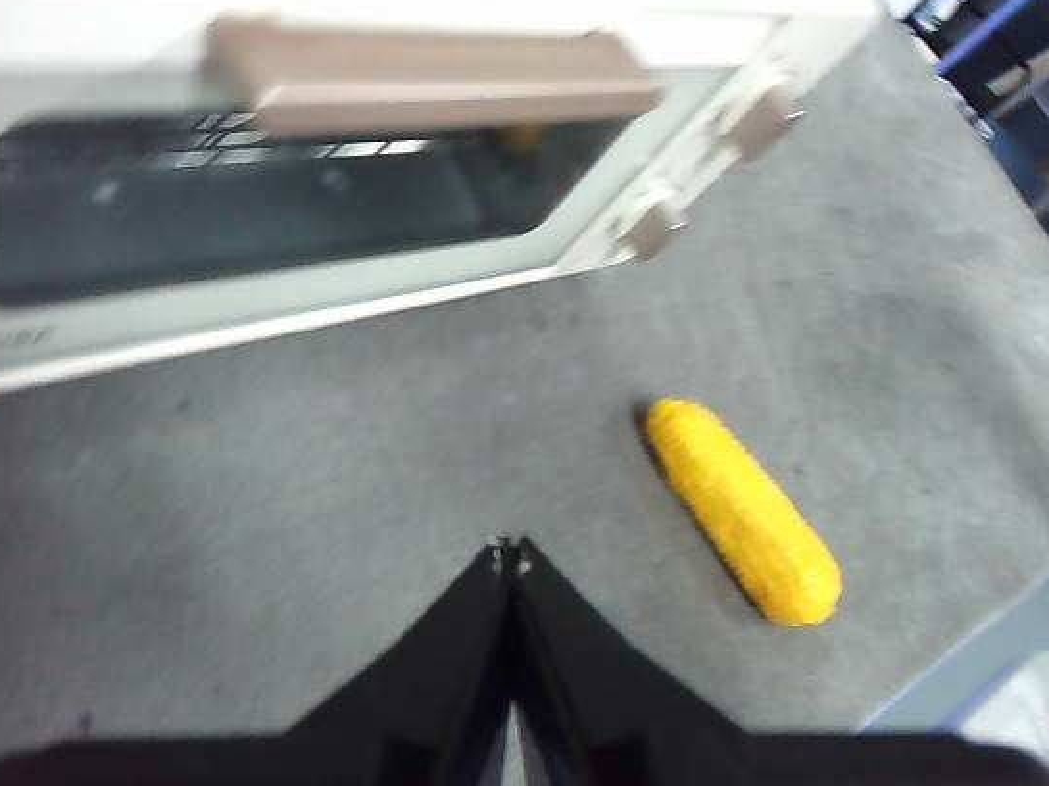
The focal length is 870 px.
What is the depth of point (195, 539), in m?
0.32
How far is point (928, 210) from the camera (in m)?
0.73
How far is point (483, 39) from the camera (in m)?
0.23
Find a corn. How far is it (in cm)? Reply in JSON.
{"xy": [738, 512], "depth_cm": 42.9}
